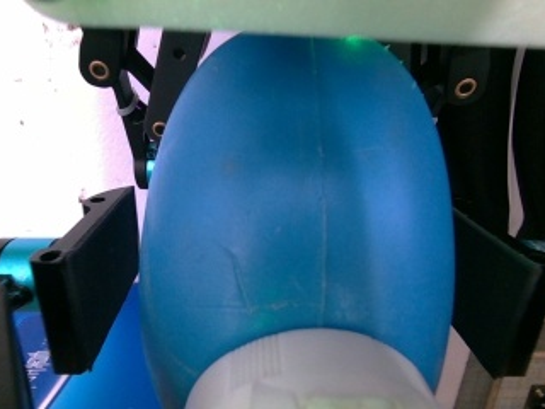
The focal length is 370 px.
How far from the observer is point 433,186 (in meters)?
0.070

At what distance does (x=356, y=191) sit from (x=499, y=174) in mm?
387

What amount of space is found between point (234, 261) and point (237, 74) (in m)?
0.035

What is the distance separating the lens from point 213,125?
67 mm

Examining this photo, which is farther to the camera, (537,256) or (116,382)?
(116,382)

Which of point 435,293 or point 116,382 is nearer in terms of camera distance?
point 435,293

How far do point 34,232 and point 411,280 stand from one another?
1.091 feet

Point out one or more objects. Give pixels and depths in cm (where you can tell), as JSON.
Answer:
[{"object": "bottle", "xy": [288, 256], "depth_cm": 6.1}, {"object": "grey cap", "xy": [305, 377]}]

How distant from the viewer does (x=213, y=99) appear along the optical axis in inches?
2.71

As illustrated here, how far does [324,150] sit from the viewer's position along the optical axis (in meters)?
0.064

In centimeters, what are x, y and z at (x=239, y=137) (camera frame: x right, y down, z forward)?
(-0.6, -1.2, 6.5)

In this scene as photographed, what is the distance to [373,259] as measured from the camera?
0.205 feet

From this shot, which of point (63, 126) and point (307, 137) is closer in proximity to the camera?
point (307, 137)

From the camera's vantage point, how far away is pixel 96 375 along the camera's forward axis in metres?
0.225

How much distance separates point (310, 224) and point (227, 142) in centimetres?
2.0

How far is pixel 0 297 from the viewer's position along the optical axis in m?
0.059

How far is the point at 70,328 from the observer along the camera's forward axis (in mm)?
71

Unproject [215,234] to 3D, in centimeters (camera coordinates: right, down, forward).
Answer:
(-1.0, 0.5, 6.2)
